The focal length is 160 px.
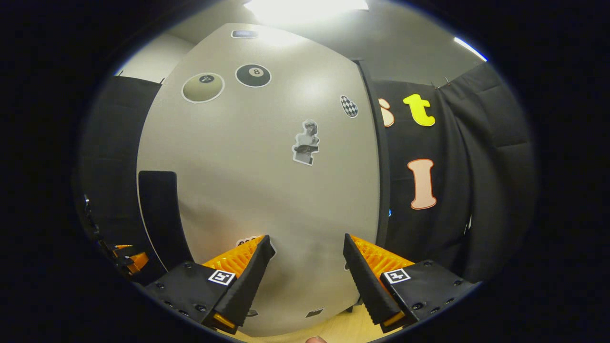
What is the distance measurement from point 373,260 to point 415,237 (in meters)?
0.816

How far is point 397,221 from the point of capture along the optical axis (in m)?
0.646

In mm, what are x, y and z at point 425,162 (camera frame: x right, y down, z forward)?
(653, -76, 641)

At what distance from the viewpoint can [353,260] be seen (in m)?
0.106

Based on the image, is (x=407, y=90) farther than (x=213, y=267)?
Yes

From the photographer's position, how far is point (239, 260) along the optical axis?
0.296 feet

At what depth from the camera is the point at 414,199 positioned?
63.2 centimetres

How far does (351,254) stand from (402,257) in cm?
84.0

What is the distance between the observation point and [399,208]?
65.2 centimetres

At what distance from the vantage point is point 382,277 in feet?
0.203

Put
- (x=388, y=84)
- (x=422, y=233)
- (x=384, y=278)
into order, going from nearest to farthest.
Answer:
(x=384, y=278)
(x=422, y=233)
(x=388, y=84)

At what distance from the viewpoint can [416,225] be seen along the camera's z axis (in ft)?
2.005

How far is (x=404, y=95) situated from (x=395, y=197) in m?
0.777

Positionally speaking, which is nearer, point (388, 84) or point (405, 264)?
point (405, 264)

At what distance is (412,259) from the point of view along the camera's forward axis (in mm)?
588

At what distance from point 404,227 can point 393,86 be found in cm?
104.9

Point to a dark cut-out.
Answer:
(160,214)

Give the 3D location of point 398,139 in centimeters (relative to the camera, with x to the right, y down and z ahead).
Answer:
(51.2, -22.1, 71.0)
